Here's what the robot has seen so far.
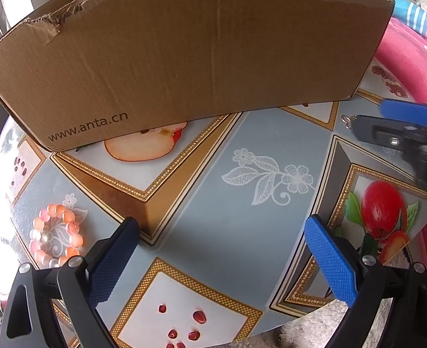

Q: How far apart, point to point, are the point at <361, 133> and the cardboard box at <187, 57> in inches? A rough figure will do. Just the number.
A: 5
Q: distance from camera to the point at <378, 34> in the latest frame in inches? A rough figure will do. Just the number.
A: 4
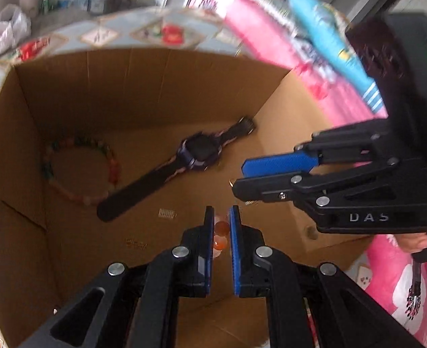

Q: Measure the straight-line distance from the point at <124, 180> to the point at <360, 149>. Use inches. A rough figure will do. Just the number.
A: 9
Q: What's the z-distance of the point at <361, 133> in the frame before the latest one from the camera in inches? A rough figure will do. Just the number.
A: 5
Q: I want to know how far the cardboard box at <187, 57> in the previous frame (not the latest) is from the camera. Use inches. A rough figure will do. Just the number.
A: 4
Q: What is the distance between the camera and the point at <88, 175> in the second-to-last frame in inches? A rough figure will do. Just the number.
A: 5
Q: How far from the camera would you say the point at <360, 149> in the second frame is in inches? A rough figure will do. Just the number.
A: 4
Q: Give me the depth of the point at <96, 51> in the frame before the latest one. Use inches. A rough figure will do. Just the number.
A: 3
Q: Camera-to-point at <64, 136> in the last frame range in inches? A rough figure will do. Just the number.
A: 8
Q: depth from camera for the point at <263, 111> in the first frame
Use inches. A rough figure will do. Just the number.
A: 6
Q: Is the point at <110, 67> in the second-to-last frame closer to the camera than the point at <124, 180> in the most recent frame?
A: yes
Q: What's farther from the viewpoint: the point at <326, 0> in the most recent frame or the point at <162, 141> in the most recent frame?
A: point at <326, 0> in the most recent frame
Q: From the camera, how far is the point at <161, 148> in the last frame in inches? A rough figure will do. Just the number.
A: 10
